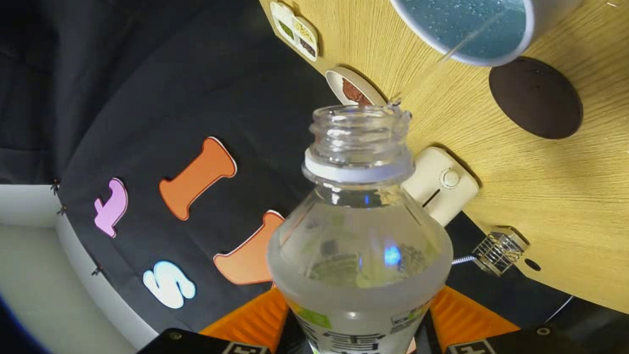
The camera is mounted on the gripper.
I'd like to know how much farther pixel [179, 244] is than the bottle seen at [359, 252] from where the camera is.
73.5 cm
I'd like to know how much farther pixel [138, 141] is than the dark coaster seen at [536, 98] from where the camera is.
70.0 cm
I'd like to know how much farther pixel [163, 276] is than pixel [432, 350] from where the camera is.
75.6 cm
